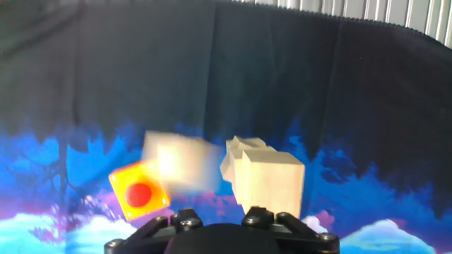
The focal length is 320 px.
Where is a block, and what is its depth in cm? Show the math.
Pixel: (272, 168)
Opposite edges: (244, 180), (302, 185)
Apparent span = √((302 - 244)² + (185 - 180)²) = 58 px
Actual span ≈ 6.0 cm
Distance = focal length · actual span / apparent span = 320 · 6.0 / 58 = 33.1 cm
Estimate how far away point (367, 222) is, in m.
0.611
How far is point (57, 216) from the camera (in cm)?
55.6
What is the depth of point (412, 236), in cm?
62.4
